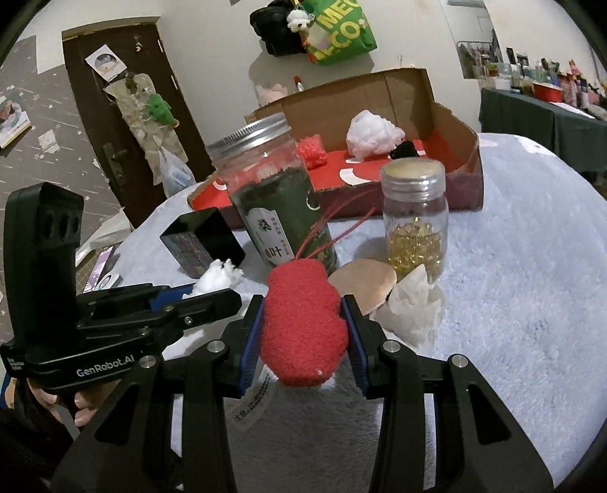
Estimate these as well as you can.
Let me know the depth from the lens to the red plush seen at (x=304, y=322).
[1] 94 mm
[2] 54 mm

[1]

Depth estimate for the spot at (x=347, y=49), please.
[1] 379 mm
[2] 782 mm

[2]

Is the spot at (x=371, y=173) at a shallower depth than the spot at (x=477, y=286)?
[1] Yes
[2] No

[2]

